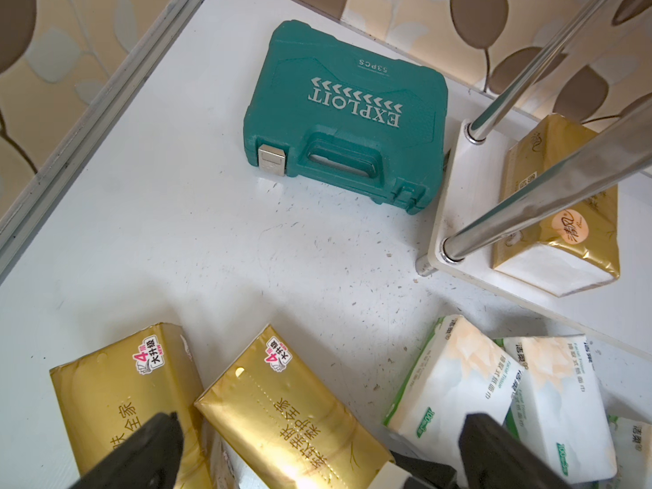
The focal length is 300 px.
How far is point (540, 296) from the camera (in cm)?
32.9
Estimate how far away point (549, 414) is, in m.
0.306
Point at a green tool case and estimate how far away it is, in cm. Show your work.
Location: (345, 111)
Edge pixels: (256, 86), (442, 149)
Apparent span = sqrt((442 - 256)^2 + (149 - 86)^2) = 196 px
Real span ≈ 23.6 cm
Distance = focal length * real span / apparent span = 300 * 23.6 / 196 = 36.1 cm
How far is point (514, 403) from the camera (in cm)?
33.8
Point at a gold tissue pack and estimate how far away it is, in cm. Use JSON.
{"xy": [289, 428], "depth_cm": 24.1}
